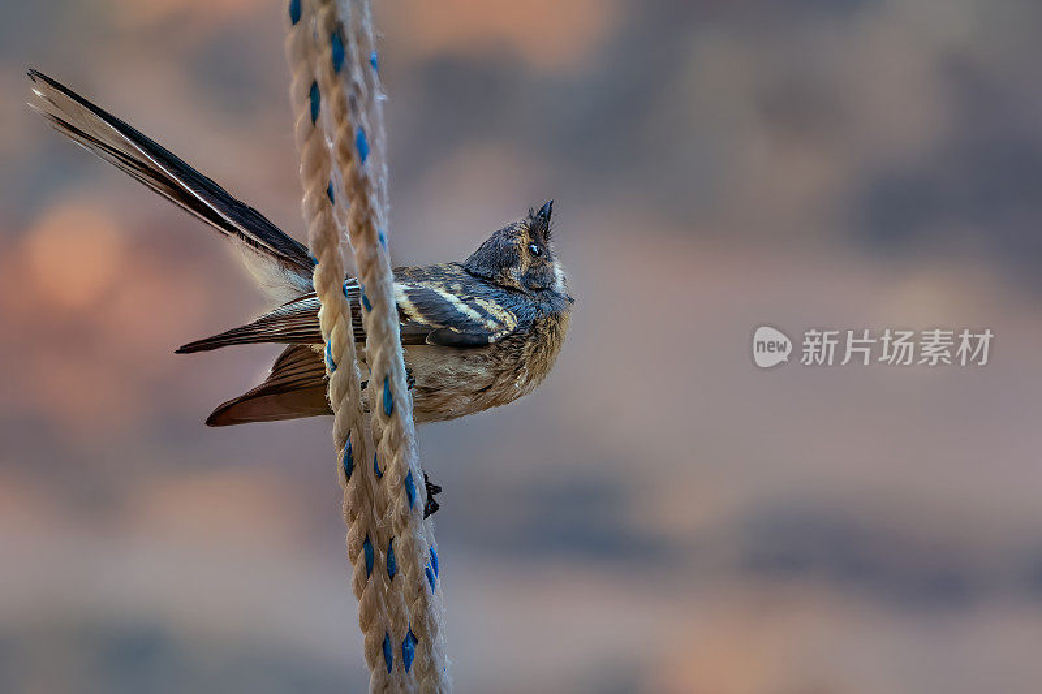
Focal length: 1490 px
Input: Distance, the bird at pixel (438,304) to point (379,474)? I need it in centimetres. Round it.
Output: 5 cm.
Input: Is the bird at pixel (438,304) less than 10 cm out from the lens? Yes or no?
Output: No.
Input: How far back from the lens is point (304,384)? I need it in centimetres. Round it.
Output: 31 cm.
